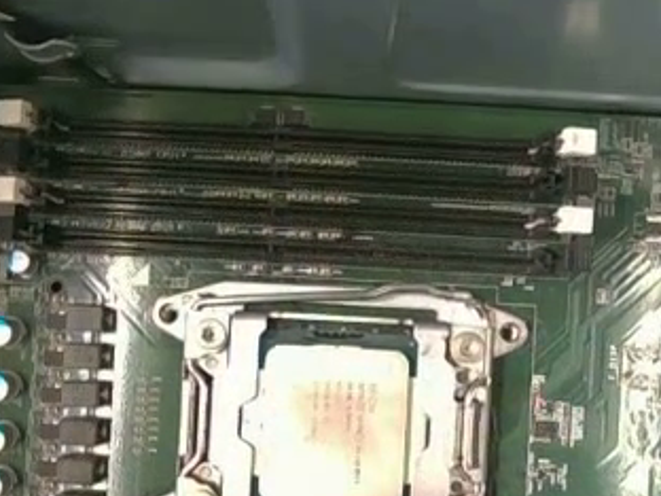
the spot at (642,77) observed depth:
0.222m
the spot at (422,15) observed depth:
0.194m
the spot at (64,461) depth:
0.225m
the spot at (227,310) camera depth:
0.235m
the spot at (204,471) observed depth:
0.227m
